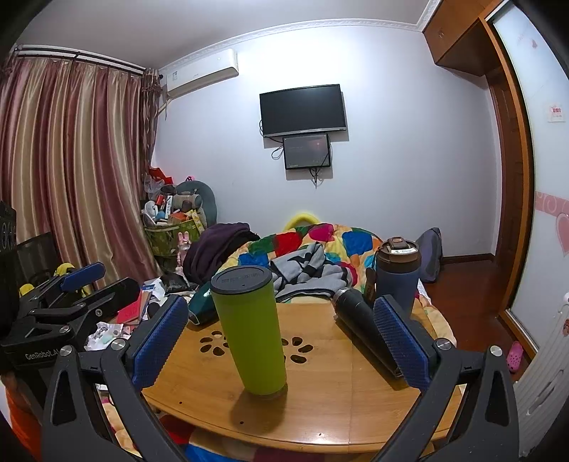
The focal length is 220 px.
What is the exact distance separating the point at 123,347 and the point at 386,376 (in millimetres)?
323

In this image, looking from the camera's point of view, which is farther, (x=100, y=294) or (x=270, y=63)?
(x=270, y=63)

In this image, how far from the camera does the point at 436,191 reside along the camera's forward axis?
1.636 metres

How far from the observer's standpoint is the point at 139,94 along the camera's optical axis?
1.712 meters

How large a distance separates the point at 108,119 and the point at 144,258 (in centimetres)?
143.7

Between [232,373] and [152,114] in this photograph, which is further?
[152,114]

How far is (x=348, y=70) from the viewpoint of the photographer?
151.4 cm

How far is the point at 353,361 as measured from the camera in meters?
0.288

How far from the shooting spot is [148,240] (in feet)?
6.311

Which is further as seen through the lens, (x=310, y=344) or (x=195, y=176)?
(x=195, y=176)

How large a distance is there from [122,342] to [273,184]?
201.7cm

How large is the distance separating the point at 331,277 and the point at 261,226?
1.507 m

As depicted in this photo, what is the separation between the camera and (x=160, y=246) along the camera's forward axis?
75.45 inches

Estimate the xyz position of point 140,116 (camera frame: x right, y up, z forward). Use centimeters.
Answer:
(-156.8, 134.9, 182.4)

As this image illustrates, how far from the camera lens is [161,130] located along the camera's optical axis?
2.109 meters

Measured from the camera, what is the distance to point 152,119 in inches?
77.40

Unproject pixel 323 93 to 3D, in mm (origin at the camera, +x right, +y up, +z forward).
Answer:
(379, 1239, 1601)
